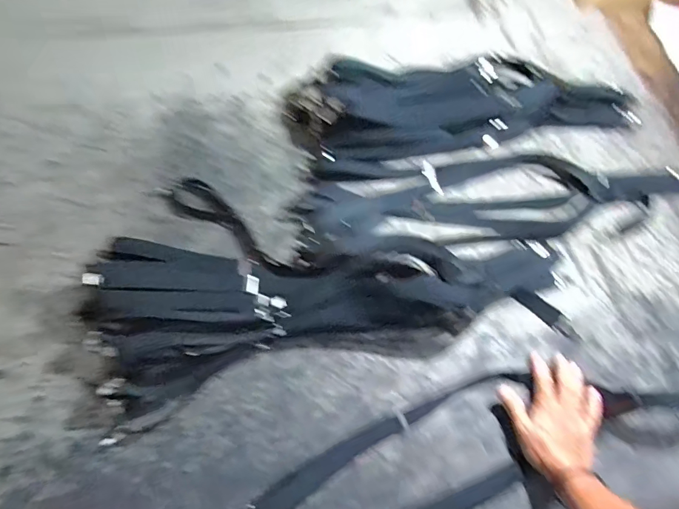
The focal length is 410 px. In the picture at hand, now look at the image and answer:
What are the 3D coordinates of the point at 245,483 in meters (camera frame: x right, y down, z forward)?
(-0.119, 0.290, 0.524)

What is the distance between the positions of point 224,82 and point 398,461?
0.74 m

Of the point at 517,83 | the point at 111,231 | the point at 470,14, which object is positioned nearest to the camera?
the point at 111,231

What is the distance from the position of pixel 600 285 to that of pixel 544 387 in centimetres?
21.2

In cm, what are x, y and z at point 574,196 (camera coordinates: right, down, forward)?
(41.3, -10.2, 71.4)

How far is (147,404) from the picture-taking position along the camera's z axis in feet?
1.83

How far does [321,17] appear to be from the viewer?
91.9cm

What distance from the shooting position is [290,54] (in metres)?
0.86

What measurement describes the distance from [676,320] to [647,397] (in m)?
0.15

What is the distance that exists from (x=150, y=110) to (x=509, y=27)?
2.556 feet

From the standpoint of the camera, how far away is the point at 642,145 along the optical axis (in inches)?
29.74

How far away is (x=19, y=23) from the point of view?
875 mm

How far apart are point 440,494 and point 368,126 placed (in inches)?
22.60

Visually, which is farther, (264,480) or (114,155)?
(114,155)

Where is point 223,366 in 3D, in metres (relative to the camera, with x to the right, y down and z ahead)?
(-0.166, 0.161, 0.591)

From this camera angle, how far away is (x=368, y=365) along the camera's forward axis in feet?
1.97

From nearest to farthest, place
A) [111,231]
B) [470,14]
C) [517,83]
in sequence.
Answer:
[111,231] → [517,83] → [470,14]

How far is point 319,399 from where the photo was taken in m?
0.58

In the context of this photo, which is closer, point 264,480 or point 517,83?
point 264,480

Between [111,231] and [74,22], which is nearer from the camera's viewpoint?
[111,231]

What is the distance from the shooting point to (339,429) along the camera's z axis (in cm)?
56.2

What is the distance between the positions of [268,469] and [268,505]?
1.56 inches

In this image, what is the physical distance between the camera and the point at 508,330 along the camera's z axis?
2.084 ft
